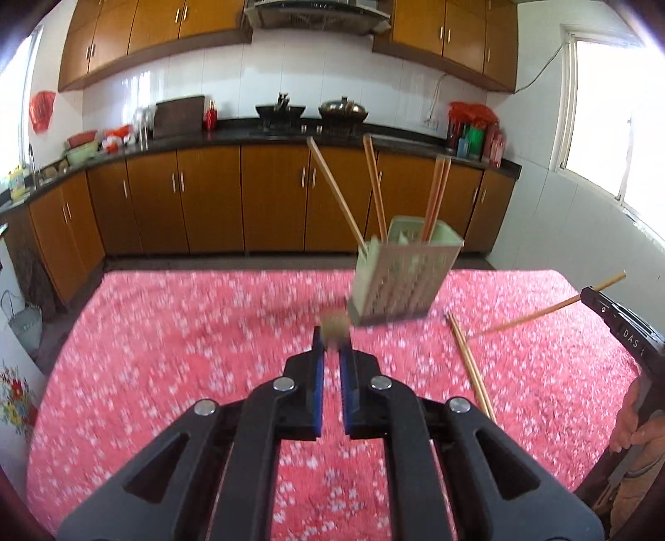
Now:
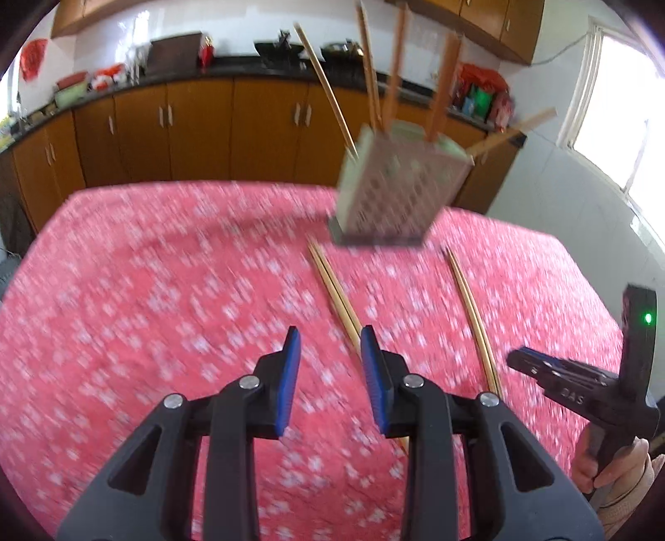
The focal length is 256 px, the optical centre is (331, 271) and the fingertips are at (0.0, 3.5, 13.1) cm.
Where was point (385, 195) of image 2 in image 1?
[393, 286]
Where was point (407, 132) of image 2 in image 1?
[407, 224]
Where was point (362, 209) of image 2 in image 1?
[375, 299]
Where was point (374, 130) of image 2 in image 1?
[381, 241]
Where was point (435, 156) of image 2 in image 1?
[431, 248]
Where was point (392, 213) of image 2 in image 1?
[400, 298]
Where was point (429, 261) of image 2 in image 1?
[433, 329]
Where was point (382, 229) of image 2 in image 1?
[393, 310]
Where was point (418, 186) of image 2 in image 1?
[419, 274]
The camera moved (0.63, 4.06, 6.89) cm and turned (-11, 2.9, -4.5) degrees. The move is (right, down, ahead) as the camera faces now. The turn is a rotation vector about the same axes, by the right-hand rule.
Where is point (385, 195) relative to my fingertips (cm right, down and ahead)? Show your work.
In image 1: (393, 286)
Lens distortion: too large to triangulate
Estimated depth ~ 26.0 cm
Right of the camera ~ 5.8 cm
Down from the camera ~ -8.1 cm
Offset = (right, down, depth) - fingertips = (5.8, -8.1, 26.0) - (0.0, 3.5, 13.1) = (5.8, -11.6, 12.9) cm
Between the fingers? no
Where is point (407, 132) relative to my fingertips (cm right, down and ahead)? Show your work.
In image 1: (407, 224)
Lens distortion: too large to triangulate
Estimated depth ~ 26.2 cm
Right of the camera ~ 9.1 cm
Down from the camera ~ -16.4 cm
Offset = (right, down, depth) - fingertips = (9.1, -16.4, 26.2) - (0.0, 3.5, 13.1) = (9.1, -19.9, 13.1) cm
Between the fingers? no
